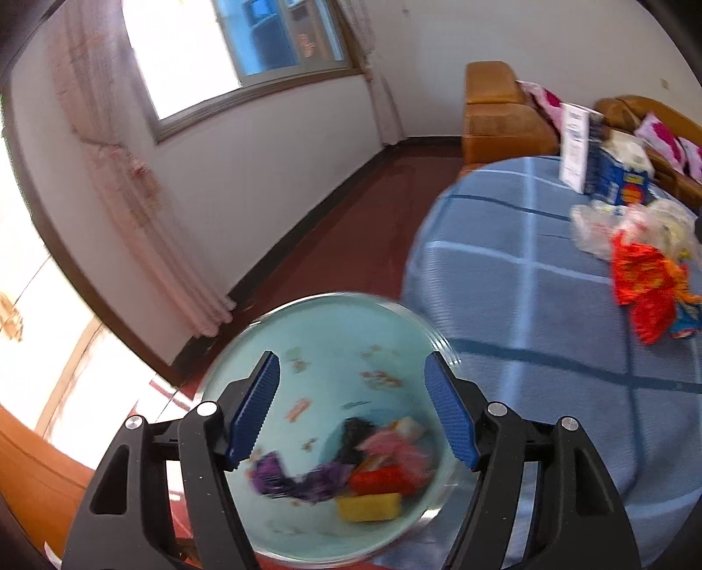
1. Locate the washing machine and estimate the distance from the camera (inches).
I don't see the washing machine anywhere in the frame.
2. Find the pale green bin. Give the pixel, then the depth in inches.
(306, 373), 12 in
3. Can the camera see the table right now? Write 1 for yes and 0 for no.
1
